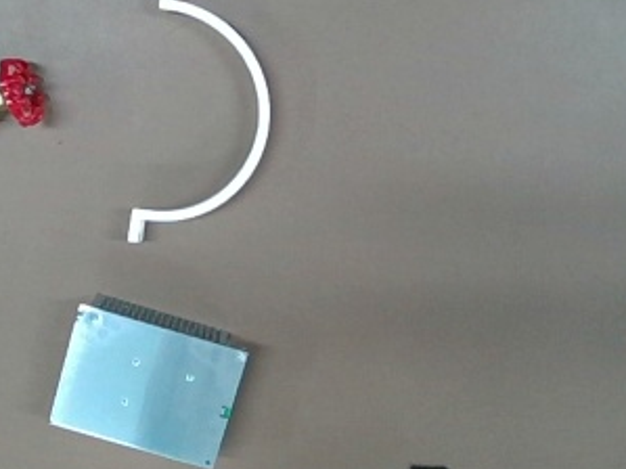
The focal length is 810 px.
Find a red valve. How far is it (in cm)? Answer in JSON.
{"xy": [17, 80], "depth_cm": 57.9}
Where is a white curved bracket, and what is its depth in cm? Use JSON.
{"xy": [172, 5], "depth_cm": 58.0}
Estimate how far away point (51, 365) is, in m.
0.646
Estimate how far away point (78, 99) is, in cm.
61.5
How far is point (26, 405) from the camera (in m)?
0.651
